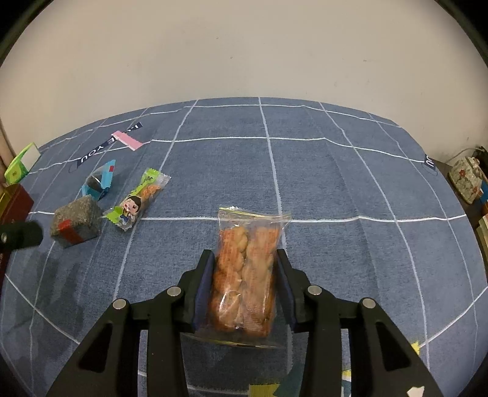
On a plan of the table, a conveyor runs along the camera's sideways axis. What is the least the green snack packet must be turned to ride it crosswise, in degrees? 19 deg
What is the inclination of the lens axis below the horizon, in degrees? 49 deg
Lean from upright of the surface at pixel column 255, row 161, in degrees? 90 deg
